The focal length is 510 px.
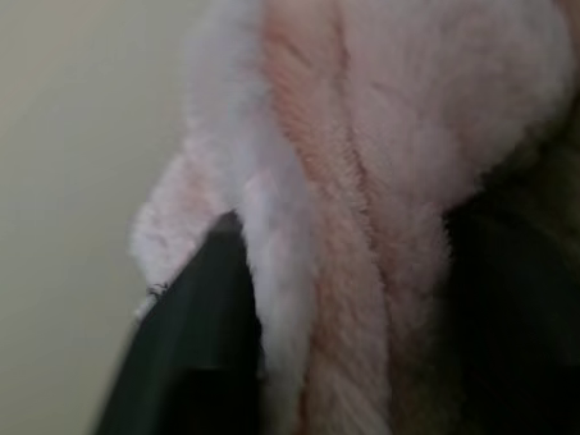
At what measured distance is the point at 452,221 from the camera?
73mm

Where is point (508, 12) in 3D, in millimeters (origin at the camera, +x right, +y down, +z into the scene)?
(30, -28, 66)

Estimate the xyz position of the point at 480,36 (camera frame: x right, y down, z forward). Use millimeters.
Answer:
(26, -25, 66)

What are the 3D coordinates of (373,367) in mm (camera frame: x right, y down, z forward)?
(10, 18, 63)

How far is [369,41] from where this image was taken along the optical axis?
70 millimetres

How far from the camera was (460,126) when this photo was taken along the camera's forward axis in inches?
2.72

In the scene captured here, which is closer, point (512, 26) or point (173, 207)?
point (512, 26)

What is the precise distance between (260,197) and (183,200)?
5.1 centimetres

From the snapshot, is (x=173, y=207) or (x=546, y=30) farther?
(x=173, y=207)

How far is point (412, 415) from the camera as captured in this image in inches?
2.94

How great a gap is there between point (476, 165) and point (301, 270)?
31mm

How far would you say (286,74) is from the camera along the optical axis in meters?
0.073

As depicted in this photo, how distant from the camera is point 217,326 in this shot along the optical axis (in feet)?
0.189

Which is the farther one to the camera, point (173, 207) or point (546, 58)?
point (173, 207)

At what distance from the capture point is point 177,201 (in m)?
0.114

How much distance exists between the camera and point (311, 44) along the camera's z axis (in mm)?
74

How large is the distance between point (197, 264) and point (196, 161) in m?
0.025

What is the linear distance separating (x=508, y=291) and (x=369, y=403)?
2.2 centimetres

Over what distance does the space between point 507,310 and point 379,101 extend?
0.032m

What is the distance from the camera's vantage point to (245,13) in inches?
3.09
